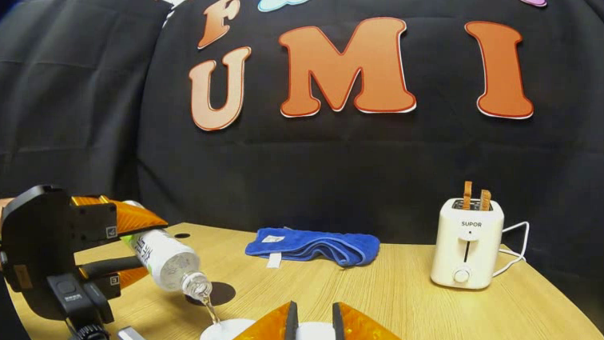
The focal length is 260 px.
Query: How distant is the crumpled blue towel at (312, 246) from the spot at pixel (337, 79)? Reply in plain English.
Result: The straight-line distance between the spot at pixel (337, 79) and the crumpled blue towel at (312, 246) is 486 mm.
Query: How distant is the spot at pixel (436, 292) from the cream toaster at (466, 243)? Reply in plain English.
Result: The straight-line distance between the cream toaster at (466, 243) and the spot at pixel (436, 292) is 115 mm.
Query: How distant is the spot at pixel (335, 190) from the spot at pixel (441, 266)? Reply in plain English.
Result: The straight-line distance between the spot at pixel (441, 266) and the spot at pixel (335, 190) is 361 mm.
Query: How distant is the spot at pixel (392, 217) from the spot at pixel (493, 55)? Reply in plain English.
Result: The straight-line distance between the spot at pixel (493, 55) and the spot at pixel (392, 217) is 545 mm.
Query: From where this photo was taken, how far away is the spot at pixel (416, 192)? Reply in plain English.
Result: The z-distance from the camera to the spot at pixel (416, 192) is 574 mm.
